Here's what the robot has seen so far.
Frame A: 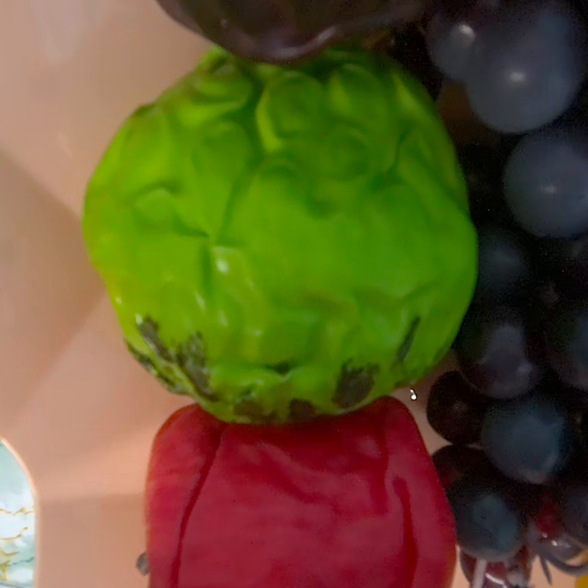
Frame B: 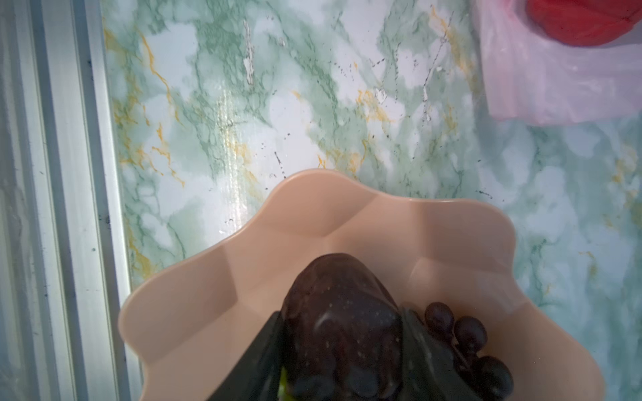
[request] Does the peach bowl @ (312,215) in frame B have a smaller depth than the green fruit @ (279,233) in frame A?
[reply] No.
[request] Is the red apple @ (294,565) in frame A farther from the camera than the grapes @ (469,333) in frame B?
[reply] No.
